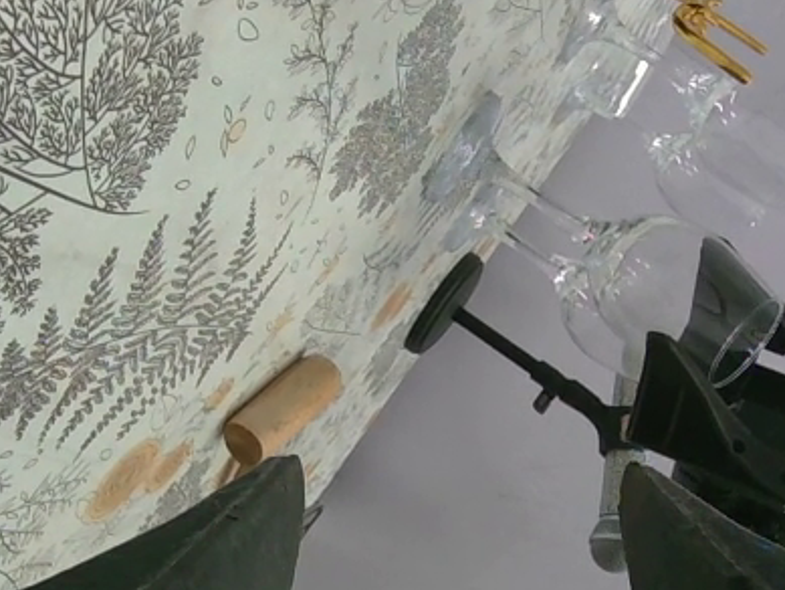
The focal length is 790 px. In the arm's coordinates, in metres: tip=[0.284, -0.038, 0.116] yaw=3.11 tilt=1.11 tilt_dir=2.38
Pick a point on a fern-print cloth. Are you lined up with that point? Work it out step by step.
Fern-print cloth: at (146, 124)
Going straight down, the gripper lands at: (23, 184)
Gap right in the image ≈ 0.026 m
Gap up in the image ≈ -0.022 m, ignoring height (the point only appears above the landing spot because of the viewpoint)
Image right, in the arm's axes = (cos(yaw), sin(yaw)) = (cos(3.11), sin(3.11)) = (-1.000, 0.032)
Image up, in the arm's axes = (-sin(yaw), cos(yaw)) = (-0.032, -1.000)
Move = gap right · image right + gap up · image up = 0.026 · (-1.000, 0.032) + (-0.022) · (-0.032, -1.000) = (-0.025, 0.023) m
New position = tip + move = (0.284, -0.038) + (-0.025, 0.023) = (0.259, -0.015) m
Distance to move = √((-0.025)² + 0.023²) = 0.034 m
Lined up (within 0.02 m)? 0.034 ≥ 0.02, so no
